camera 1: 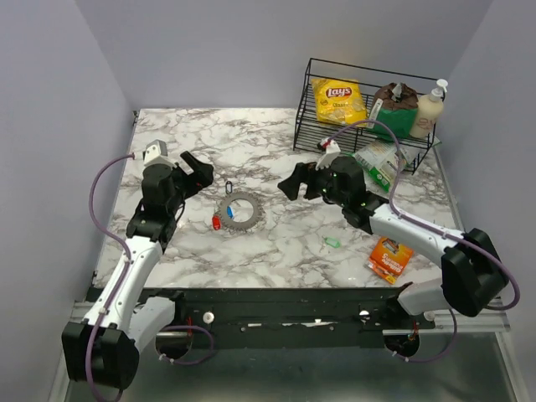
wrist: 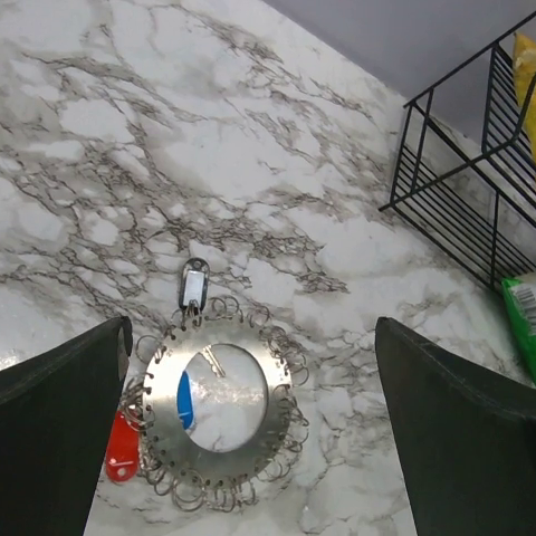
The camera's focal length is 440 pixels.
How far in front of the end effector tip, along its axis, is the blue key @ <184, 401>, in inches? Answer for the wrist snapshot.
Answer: Something like 2.4 inches.
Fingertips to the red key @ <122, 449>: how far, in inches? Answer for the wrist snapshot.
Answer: Around 8.4 inches to the red key @ <122, 449>.
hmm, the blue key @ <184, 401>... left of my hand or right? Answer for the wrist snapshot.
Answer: Confirmed: left.
